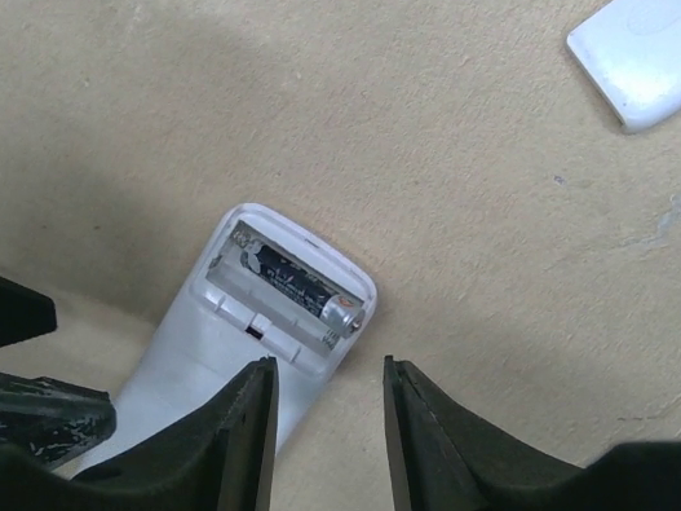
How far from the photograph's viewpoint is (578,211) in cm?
16.8

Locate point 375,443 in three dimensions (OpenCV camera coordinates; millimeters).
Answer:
(12, 64, 189)

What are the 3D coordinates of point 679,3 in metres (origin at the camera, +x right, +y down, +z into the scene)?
(0.091, -0.068, 0.151)

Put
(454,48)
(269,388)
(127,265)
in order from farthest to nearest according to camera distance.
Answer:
(127,265) → (454,48) → (269,388)

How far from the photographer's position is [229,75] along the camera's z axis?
0.176 meters

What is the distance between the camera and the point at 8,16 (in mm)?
182

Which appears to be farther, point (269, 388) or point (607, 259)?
point (607, 259)

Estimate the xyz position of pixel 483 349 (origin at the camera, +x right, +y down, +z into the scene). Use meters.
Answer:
(0.046, 0.030, 0.179)

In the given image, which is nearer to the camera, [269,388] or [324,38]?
[269,388]

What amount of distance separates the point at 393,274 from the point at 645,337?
0.261 ft

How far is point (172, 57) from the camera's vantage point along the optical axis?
0.177m

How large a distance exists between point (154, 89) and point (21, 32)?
0.161ft

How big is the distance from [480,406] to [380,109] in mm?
100

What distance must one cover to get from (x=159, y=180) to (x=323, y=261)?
6.3cm

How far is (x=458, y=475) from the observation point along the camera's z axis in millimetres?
70

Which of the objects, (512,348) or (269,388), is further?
(512,348)

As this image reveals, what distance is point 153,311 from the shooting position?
192 millimetres

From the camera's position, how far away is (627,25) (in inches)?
6.06

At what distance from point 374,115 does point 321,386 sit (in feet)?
0.276

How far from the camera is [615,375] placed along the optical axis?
174mm

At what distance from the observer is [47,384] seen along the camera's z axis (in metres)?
0.133

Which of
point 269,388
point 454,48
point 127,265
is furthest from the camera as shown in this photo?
point 127,265

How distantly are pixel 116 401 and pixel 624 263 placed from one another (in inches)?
6.52
